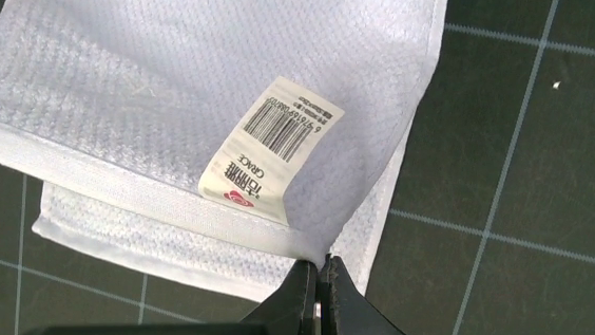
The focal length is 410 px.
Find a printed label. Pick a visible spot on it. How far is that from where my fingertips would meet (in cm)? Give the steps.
Where the fingertips would meet: pixel (319, 267), depth ≈ 14.9 cm
Printed label: pixel (247, 175), depth ≈ 13.1 cm
Forward = object depth - fingertip depth = 13.1 - 14.9 = -1.8 cm
Right of the fingertips ≈ -2.3 cm
Down from the fingertips ≈ -3.1 cm
Total distance = sqrt(forward^2 + right^2 + down^2) = sqrt((-1.8)^2 + (-2.3)^2 + (-3.1)^2) = 4.3 cm
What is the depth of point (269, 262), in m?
0.269
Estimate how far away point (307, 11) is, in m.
0.224
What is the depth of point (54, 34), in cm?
19.0
